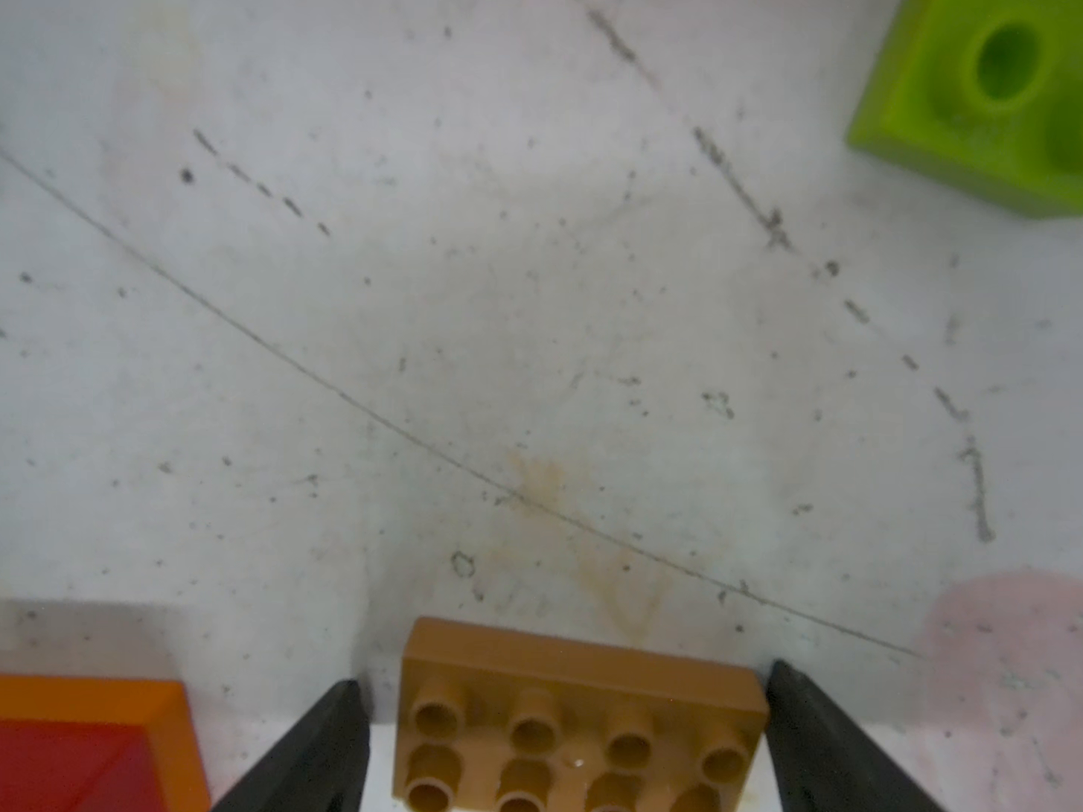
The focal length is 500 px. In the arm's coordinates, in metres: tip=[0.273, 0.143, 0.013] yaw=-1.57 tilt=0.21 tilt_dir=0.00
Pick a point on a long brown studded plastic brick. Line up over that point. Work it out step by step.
Long brown studded plastic brick: at (606, 738)
Going straight down, the gripper lands at: (565, 705)
Gap right in the image ≈ 0.007 m
Gap up in the image ≈ 0.001 m
Image right, in the arm's axes = (cos(yaw), sin(yaw)) = (cos(-1.57), sin(-1.57)) = (0.001, -1.000)
Image up, in the arm's axes = (-sin(yaw), cos(yaw)) = (1.000, 0.001)
Move = gap right × image right + gap up × image up = 0.007 × (0.001, -1.000) + 0.001 × (1.000, 0.001) = (0.001, -0.007) m
New position = tip + move = (0.273, 0.143) + (0.001, -0.007) = (0.274, 0.136) m
Distance to move = √(0.001² + (-0.007)²) = 0.007 m
Already lined up (within 0.02 m)? 0.007 < 0.02, so yes
